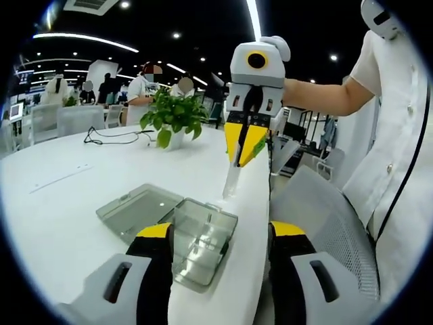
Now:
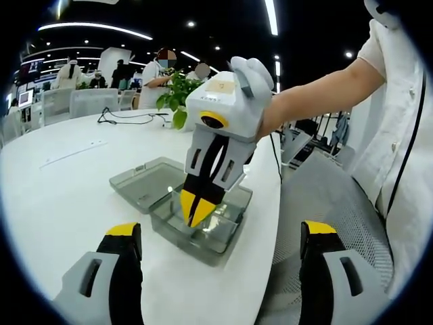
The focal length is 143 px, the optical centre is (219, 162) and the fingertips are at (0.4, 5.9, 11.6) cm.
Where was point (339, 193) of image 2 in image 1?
[330, 212]
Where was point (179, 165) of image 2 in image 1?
[163, 192]
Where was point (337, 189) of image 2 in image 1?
[328, 207]
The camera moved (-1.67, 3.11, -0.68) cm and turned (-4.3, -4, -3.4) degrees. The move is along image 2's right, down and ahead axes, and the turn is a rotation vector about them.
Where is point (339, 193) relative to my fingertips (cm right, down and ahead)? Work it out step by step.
Match in image 1: (330, 212)
Lens distortion: too large to triangulate
Depth: about 20.4 cm
Right of the camera: about 24.0 cm
Down from the camera: about 6.4 cm
Offset = (right, down, depth) - fingertips = (24.0, 6.4, 20.4) - (0.4, 5.9, 11.6) = (23.6, 0.5, 8.8) cm
Is that point where the fingertips would close? no
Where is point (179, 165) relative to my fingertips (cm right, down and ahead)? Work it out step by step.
Match in image 1: (163, 192)
Lens distortion: too large to triangulate
Depth: about 32.7 cm
Right of the camera: about -9.4 cm
Down from the camera: about 0.8 cm
Offset = (right, down, depth) - fingertips = (-9.4, 0.8, 32.7) - (0.4, 5.9, 11.6) = (-9.8, -5.1, 21.1) cm
Is that point where the fingertips would close? no
